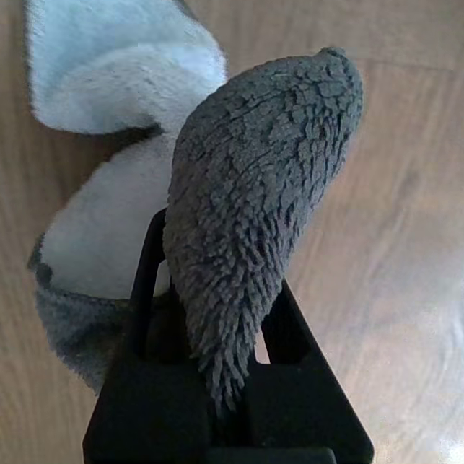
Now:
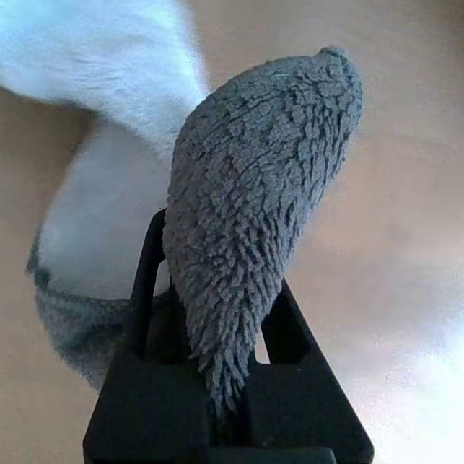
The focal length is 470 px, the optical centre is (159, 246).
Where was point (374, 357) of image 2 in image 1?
[385, 316]
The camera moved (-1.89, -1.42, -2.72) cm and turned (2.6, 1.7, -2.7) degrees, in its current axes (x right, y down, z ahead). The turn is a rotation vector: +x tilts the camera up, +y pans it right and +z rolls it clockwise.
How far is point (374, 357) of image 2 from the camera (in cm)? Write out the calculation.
In image 1: (385, 316)
Lens distortion: small
With the camera's turn undone = (385, 316) rotated by (-2.6, -1.7, 2.7) degrees = (366, 347)
Disparity in y = 347 - 357 = -10 px
Pixels from centre = 347 - 246 = 101 px
Depth = (focal length · move down - pixels from centre · move ahead) / disparity = (470 · (-1.42) - 101 · (-2.72)) / (-10) = (-667.4 - (-274.72)) / (-10) = -392.68 / (-10) = 39.3 cm
